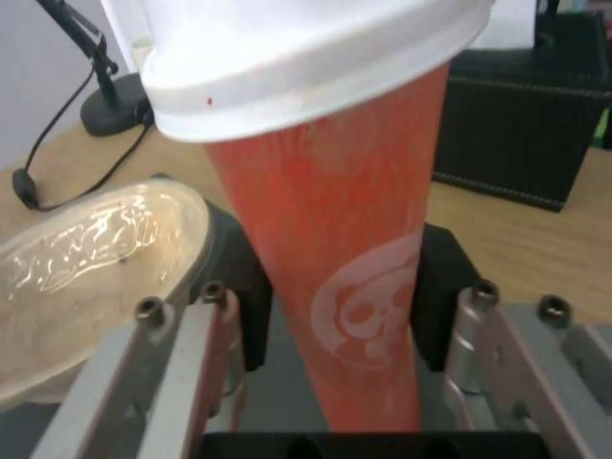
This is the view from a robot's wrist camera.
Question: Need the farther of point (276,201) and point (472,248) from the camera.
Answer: Checking point (276,201) against point (472,248), the farther from the camera turns out to be point (472,248).

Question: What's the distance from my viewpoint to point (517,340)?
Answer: In camera coordinates, point (517,340) has a depth of 68 mm.

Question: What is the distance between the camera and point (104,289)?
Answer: The camera sees point (104,289) at a depth of 271 mm.

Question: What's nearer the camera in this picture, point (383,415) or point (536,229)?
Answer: When point (383,415) and point (536,229) are compared by distance to the camera, the closer is point (383,415).

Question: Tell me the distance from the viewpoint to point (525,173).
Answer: The z-distance from the camera to point (525,173) is 287 mm.

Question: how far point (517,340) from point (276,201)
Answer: The segment joining point (517,340) and point (276,201) has a length of 57 mm.

